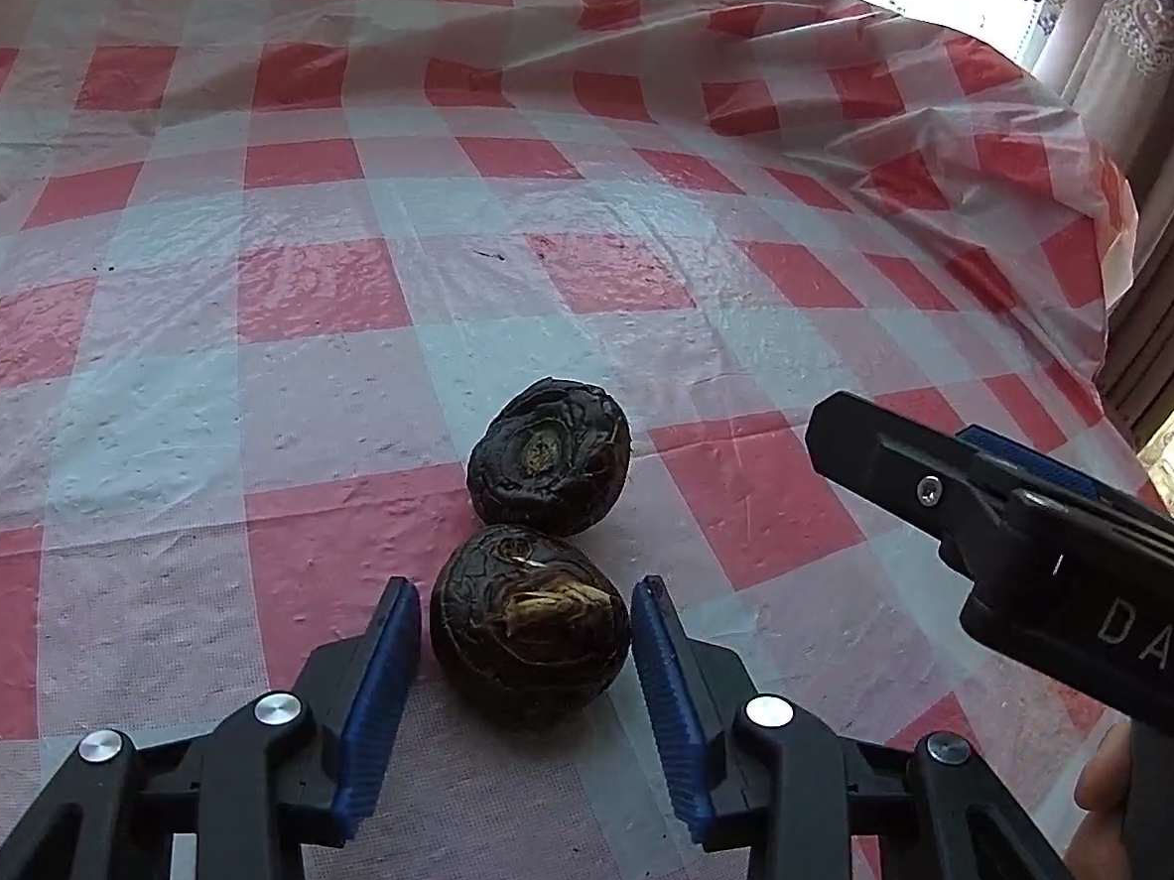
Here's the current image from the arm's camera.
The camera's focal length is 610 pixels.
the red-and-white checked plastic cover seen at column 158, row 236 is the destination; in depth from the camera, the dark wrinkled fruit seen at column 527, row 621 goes farther
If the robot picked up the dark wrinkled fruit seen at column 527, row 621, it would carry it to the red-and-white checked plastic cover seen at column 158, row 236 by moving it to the left in the frame.
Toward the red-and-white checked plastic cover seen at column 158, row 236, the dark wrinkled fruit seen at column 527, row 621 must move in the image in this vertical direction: up.
